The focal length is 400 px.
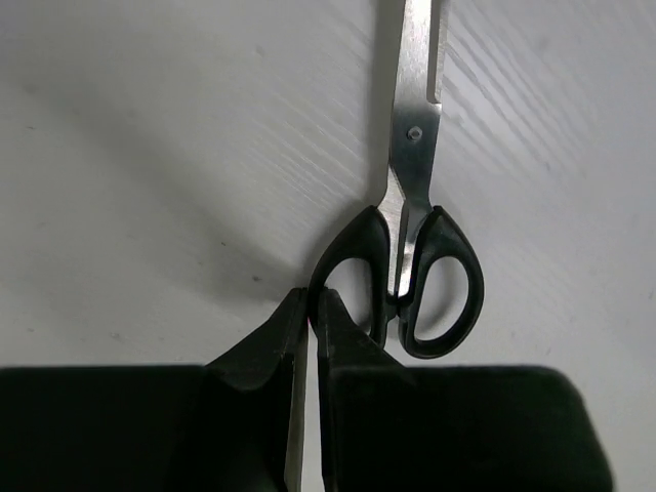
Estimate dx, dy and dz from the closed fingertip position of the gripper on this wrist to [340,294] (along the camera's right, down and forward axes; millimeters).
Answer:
(10, 0, 2)

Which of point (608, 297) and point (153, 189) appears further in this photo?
point (608, 297)

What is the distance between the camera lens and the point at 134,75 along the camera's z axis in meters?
0.114

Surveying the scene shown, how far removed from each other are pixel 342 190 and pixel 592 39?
9.4 centimetres

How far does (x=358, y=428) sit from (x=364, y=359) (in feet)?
0.167

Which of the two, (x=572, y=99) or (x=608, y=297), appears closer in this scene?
(x=572, y=99)

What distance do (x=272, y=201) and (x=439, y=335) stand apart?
9.0 centimetres

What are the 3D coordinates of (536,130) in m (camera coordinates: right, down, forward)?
(0.072, -0.042, 0.139)

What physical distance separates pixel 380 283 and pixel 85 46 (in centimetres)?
11.3

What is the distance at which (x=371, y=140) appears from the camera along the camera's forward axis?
13.2 cm

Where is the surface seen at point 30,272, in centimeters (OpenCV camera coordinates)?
(-10.1, 0.7, 13.3)

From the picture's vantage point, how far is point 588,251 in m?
0.164

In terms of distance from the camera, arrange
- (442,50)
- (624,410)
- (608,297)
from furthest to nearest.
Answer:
(624,410), (608,297), (442,50)

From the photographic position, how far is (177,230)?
135mm

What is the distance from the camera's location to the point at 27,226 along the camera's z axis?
0.127 m

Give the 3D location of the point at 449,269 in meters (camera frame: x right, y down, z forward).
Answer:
(0.046, 0.007, 0.155)

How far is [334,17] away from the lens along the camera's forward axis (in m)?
0.115

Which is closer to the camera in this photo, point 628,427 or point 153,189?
point 153,189

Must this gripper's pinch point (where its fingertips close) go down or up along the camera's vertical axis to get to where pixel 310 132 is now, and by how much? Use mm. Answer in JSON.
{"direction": "up", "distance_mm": 54}

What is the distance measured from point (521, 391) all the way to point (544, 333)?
170 mm

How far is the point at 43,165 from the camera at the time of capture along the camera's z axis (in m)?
0.120

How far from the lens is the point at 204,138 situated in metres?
0.124

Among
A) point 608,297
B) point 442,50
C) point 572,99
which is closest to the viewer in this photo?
point 442,50

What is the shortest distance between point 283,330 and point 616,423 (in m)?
0.217

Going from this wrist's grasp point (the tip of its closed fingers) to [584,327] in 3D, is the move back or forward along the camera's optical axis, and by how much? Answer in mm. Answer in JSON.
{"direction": "forward", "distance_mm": 33}

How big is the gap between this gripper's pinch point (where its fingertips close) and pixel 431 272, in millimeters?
45

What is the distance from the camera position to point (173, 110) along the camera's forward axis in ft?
0.390
